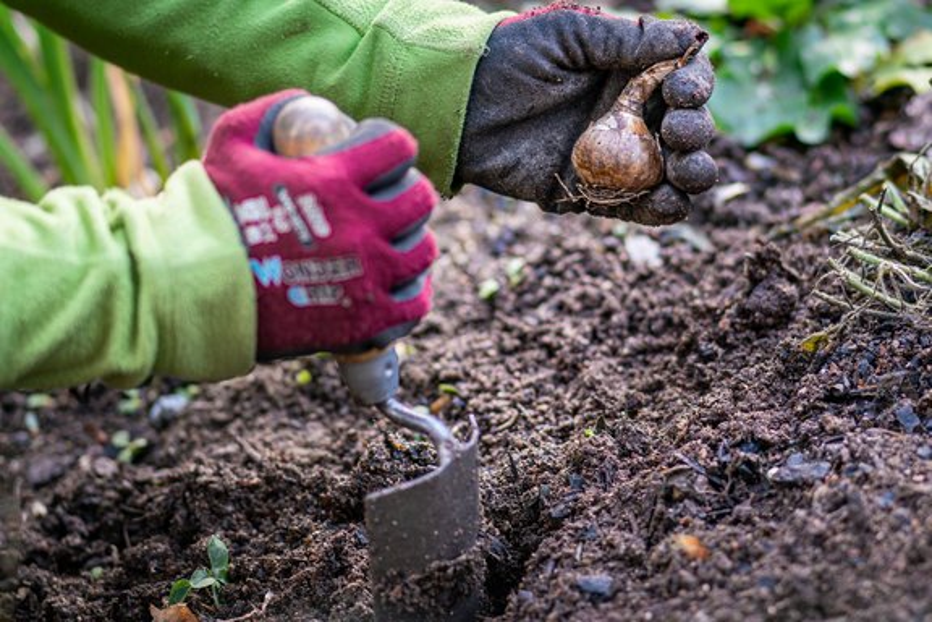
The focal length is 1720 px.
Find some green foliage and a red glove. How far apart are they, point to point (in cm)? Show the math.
Green foliage: pixel (206, 575), depth ≈ 75.6 cm
Red glove: pixel (327, 230), depth ≈ 66.0 cm
Gap across the image ≈ 15.9 cm
Depth gap = 75.6 − 66.0 = 9.6 cm
Total distance = √(gap across the image² + depth gap²) = √(15.9² + 9.6²) = 18.6 cm
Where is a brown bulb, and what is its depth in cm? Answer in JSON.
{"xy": [623, 143], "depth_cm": 76.5}
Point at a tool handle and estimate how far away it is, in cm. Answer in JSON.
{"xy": [311, 138], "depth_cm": 66.9}
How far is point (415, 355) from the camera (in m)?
0.933
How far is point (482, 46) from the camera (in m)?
0.782
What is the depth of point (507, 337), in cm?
92.3
